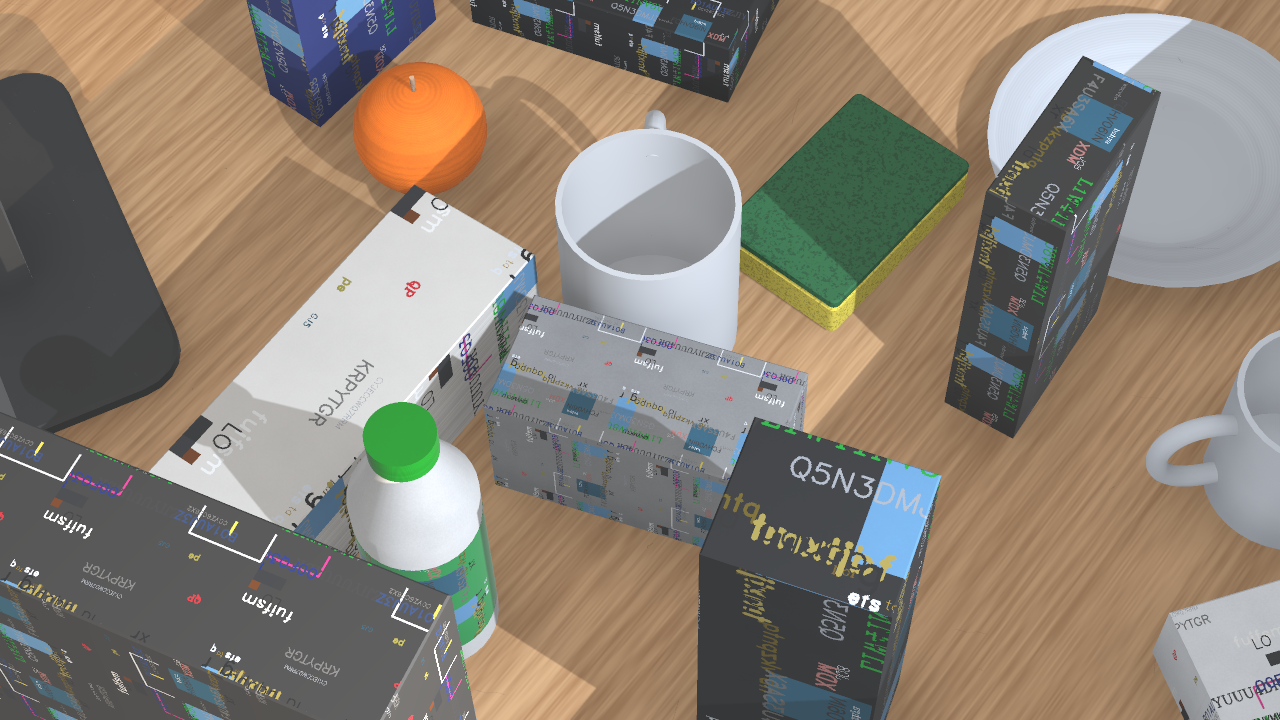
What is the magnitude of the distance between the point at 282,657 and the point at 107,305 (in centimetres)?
45.9

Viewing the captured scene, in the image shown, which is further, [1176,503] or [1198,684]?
[1176,503]

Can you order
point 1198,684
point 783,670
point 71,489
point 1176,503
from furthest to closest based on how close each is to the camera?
point 1176,503
point 1198,684
point 783,670
point 71,489

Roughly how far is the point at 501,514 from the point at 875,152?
10.61 inches

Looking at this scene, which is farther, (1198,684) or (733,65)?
(733,65)

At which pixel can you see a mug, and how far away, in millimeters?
(653, 229), 1106 millimeters

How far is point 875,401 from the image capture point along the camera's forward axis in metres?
1.082

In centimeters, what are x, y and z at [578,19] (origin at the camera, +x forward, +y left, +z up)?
(117.3, 3.3, 18.1)

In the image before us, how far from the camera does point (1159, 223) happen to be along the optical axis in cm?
113.0

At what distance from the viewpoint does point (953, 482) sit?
105.8 cm

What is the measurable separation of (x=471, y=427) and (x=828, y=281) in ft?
0.622

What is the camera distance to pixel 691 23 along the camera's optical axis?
45.37 inches

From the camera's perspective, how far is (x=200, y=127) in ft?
3.866

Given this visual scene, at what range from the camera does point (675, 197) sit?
42.49 inches

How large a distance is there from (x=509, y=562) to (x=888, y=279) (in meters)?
0.246

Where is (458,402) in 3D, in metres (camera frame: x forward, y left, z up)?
(1.054, 0.087, -0.020)

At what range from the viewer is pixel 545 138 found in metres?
1.171

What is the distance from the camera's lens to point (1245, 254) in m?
1.106
